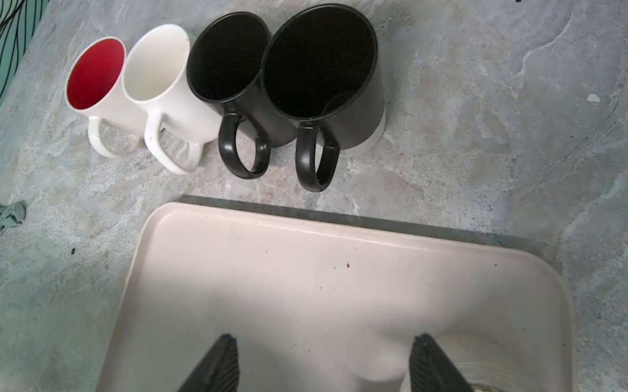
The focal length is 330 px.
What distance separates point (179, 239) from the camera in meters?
0.354

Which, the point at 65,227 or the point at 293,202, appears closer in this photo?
the point at 293,202

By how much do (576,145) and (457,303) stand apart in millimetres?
146

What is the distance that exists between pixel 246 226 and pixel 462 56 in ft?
0.830

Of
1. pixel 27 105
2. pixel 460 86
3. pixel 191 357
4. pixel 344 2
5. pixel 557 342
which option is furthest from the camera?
pixel 27 105

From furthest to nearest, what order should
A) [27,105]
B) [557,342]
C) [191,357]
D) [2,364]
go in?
[27,105], [2,364], [191,357], [557,342]

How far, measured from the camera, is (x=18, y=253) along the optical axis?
44.0cm

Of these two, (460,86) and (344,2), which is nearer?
(460,86)

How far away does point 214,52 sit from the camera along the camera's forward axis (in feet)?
0.967

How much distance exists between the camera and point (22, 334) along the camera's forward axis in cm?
40.3

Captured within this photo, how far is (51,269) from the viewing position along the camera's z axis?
0.413 m

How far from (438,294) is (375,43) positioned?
17.9cm

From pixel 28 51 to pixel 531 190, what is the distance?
759 millimetres

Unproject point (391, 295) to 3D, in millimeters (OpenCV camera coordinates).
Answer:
(62, 72, 270)

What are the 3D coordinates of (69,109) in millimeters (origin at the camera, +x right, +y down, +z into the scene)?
(-352, -118, 480)

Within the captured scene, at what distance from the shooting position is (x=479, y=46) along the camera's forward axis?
0.291 m

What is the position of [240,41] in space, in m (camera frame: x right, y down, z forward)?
(-0.067, -0.133, 0.296)

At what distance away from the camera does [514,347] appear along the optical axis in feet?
0.773

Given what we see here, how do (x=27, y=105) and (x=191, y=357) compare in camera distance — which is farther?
(x=27, y=105)

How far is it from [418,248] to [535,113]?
14.1 centimetres

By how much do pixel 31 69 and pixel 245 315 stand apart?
0.552 m

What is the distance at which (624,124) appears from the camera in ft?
0.790

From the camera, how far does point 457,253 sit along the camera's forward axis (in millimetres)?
259
